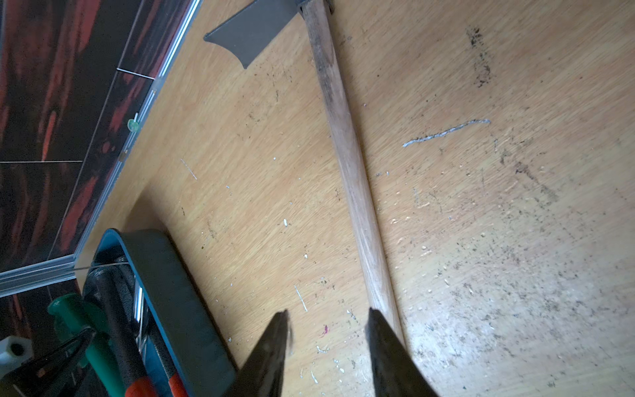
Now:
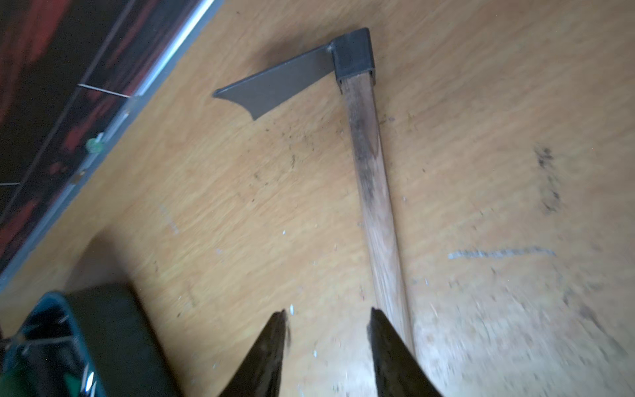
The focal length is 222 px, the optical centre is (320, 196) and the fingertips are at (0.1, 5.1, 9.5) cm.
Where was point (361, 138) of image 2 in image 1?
[319, 51]
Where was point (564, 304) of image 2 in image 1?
[500, 165]
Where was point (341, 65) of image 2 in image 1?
out of view
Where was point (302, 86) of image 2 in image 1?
[277, 27]
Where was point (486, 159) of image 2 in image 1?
[428, 52]
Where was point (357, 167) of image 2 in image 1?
[319, 78]
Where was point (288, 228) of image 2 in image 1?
[277, 153]
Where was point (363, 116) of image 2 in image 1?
[320, 33]
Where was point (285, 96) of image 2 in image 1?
[266, 40]
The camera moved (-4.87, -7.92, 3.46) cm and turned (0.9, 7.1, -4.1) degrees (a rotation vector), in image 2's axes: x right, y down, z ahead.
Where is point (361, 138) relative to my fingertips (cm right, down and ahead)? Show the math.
In image 1: (319, 51)
Lens distortion: small, but non-square pixels can throw off triangulation
Depth by eye ≈ 17.0 cm
Right of the camera ≈ 3.1 cm
Down from the camera ≈ -4.2 cm
From the fingertips = (right, down, depth) − fingertips = (3.1, -4.2, 17.0) − (0.1, 5.1, 9.5) = (3.0, -9.3, 7.5) cm
If I closed now, would that point be between the fingertips? no
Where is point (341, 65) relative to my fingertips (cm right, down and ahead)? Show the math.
In image 1: out of view, so can't triangulate
Depth by eye ≈ 17.0 cm
Right of the camera ≈ 1.5 cm
Down from the camera ≈ -9.4 cm
From the fingertips = (right, down, depth) − fingertips = (1.5, -9.4, 17.0) − (0.1, 5.1, 9.5) = (1.4, -14.5, 7.5) cm
If I closed now, would that point be between the fingertips? no
